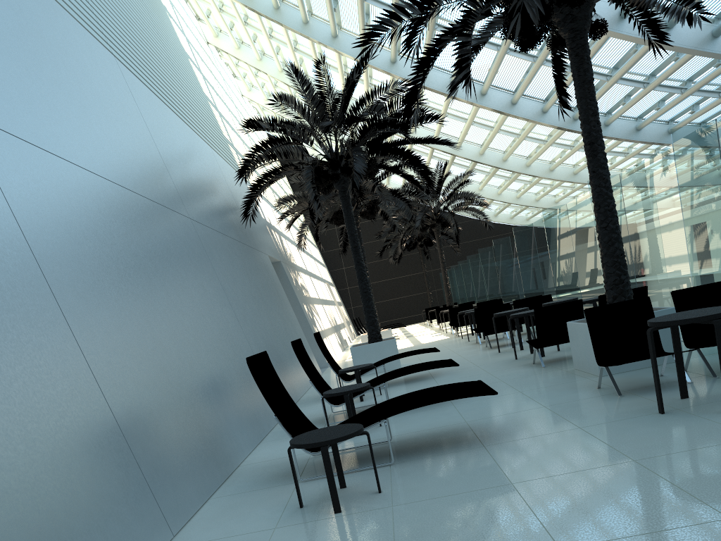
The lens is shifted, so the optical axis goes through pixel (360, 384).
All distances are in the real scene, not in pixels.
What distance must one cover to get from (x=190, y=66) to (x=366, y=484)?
15630 millimetres

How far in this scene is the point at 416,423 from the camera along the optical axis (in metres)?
6.88

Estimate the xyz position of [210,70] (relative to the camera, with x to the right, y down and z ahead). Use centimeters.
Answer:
(-515, -1080, 2113)

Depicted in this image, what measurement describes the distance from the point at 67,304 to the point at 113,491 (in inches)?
57.1

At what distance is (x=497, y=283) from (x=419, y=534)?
18.6m

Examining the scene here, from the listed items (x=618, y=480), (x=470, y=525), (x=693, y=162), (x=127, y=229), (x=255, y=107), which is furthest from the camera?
(x=255, y=107)

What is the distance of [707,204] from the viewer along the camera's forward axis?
7.06 m

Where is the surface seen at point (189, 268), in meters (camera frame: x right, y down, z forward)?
(-2.21, -1.50, 7.93)

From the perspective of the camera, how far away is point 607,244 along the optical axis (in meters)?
7.63

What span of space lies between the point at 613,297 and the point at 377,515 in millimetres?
5136

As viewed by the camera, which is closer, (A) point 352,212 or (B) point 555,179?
(A) point 352,212

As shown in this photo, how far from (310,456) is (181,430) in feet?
4.64

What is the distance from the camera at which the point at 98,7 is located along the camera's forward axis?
30.4 feet

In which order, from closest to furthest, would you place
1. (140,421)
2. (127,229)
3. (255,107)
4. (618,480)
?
(618,480) < (140,421) < (127,229) < (255,107)

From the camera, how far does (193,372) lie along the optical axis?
6426mm

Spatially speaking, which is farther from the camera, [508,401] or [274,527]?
[508,401]

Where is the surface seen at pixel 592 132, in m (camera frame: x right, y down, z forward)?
(2.84, -3.09, 7.50)

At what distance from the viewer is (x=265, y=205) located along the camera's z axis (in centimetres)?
1951

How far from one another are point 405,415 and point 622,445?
3.33 m

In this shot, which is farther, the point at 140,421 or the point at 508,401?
the point at 508,401

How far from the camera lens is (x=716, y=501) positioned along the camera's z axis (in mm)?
3183

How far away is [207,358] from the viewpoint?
7.05m

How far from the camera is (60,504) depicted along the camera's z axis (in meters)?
3.41
